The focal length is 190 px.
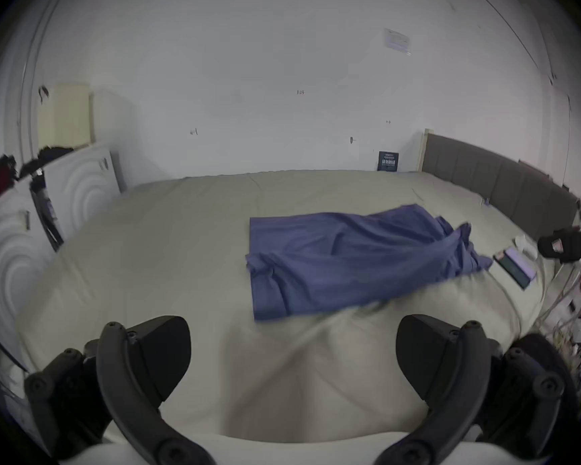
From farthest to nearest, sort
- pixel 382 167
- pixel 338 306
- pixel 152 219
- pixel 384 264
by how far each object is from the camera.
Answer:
pixel 382 167, pixel 152 219, pixel 384 264, pixel 338 306

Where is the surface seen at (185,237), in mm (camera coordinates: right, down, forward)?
(-305, 16, 503)

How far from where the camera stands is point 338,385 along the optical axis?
0.637ft

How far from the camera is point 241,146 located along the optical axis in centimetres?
107.5

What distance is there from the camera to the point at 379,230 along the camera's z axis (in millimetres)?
457

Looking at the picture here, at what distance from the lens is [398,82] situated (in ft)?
2.945

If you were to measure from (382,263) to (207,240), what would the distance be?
0.436 metres

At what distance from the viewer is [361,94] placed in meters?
0.952

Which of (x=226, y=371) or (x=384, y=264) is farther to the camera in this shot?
(x=384, y=264)

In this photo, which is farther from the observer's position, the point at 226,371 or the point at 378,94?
the point at 378,94

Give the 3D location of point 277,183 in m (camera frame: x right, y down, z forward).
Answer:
(-0.063, -0.232, 0.880)

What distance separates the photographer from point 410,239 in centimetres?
41.9

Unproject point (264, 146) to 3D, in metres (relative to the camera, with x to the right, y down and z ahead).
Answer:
(-0.160, -0.528, 1.088)

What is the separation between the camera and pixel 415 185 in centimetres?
80.3

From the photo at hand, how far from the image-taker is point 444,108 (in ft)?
3.222

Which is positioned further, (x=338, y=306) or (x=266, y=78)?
(x=266, y=78)

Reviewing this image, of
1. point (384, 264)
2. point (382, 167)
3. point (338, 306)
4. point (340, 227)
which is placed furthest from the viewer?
point (382, 167)

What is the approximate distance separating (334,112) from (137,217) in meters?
1.211

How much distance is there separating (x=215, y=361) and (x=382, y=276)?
323mm

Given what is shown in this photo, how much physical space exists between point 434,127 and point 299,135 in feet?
3.675

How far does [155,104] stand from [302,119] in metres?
0.974

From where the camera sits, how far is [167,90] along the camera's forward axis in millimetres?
807

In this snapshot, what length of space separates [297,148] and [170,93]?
914 millimetres
